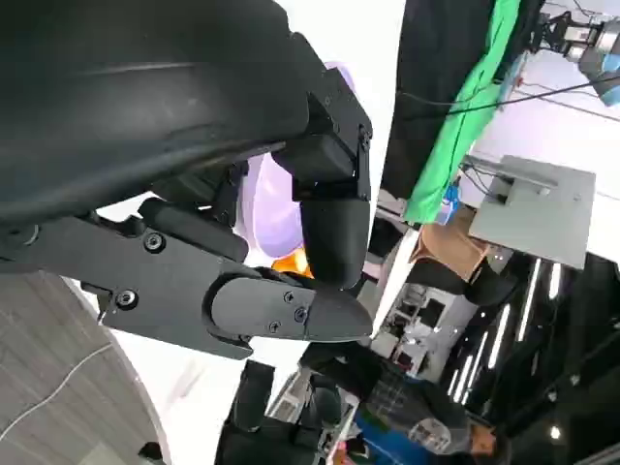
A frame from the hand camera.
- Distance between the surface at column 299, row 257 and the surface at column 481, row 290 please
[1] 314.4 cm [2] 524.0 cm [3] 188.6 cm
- 3
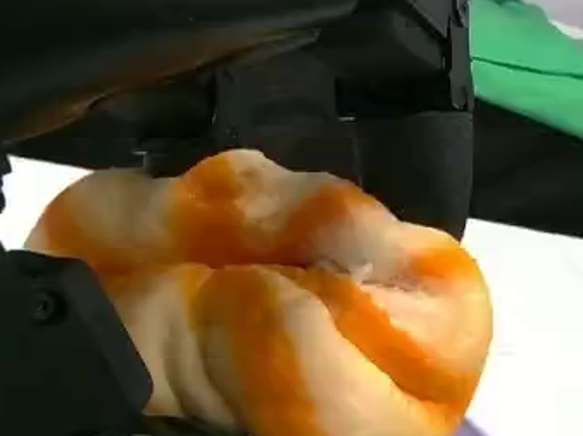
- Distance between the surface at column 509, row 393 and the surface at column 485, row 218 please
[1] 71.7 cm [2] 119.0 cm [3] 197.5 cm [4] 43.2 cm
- 4
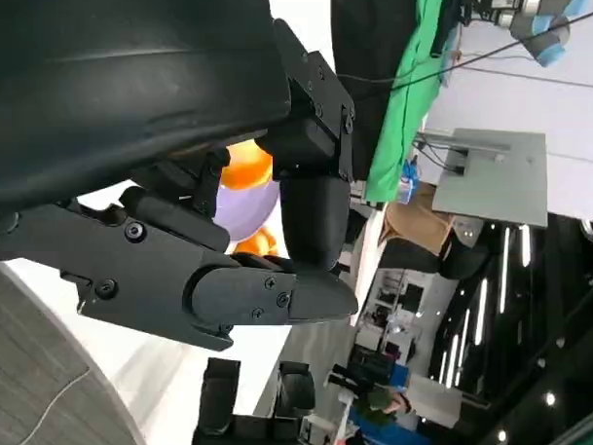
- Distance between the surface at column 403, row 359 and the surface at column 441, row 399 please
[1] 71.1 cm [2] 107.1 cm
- 1
